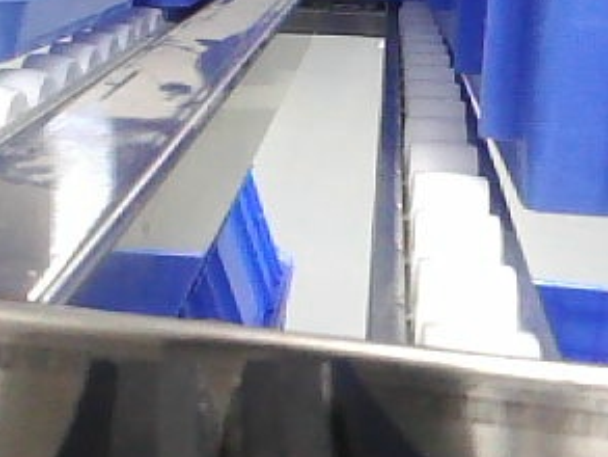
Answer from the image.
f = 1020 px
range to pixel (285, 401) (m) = 0.101
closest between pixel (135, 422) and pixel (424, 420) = pixel (135, 422)
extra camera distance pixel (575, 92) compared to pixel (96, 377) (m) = 0.176
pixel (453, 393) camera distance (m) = 0.164
